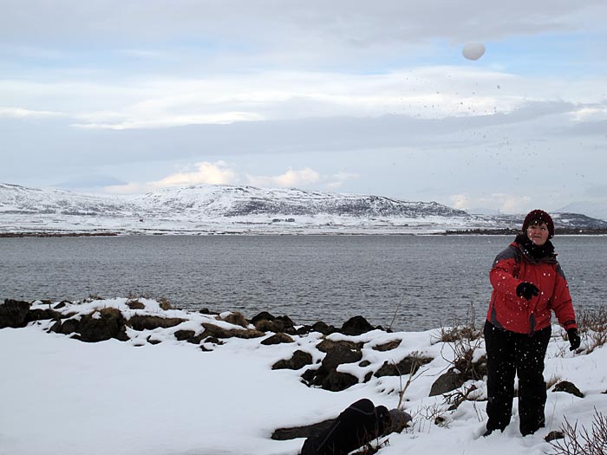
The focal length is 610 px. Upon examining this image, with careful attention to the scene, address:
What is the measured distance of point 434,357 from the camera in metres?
10.1

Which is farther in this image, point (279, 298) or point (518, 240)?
point (279, 298)

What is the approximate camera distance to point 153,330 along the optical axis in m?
14.6

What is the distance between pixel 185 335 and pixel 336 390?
5403 mm

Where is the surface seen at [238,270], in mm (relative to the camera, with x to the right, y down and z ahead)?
(-5802, 3894, 54812)

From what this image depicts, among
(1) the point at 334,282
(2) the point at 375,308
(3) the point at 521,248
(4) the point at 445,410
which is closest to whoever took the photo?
(3) the point at 521,248

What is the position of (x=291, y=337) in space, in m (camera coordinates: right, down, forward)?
(-0.27, 2.54, 14.07)

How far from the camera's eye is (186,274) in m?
51.3

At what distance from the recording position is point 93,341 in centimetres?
1359

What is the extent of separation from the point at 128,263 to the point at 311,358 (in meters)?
57.5

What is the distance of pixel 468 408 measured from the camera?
6609mm

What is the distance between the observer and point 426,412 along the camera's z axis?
6.95m

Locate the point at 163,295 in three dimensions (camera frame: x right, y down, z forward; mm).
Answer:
(-8447, 4080, 36812)

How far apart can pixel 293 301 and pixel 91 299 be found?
14789mm

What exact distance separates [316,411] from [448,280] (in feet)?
127

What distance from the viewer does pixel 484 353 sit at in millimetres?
8594

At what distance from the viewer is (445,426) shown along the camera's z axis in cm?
625

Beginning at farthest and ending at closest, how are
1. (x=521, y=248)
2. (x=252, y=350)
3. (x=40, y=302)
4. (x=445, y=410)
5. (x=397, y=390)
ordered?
(x=40, y=302) > (x=252, y=350) > (x=397, y=390) > (x=445, y=410) > (x=521, y=248)

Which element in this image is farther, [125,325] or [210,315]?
[210,315]

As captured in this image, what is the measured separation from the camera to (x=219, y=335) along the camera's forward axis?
14.0 m

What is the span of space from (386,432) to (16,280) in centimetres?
4473

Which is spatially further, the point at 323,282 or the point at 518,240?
the point at 323,282

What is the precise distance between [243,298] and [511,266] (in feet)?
101
